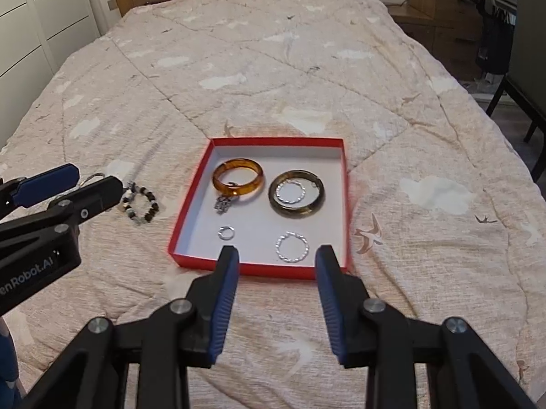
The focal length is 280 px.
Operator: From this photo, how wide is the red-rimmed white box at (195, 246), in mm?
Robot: roughly 218 mm
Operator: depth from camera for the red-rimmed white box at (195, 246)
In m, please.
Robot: Roughly 0.343 m from the viewpoint.
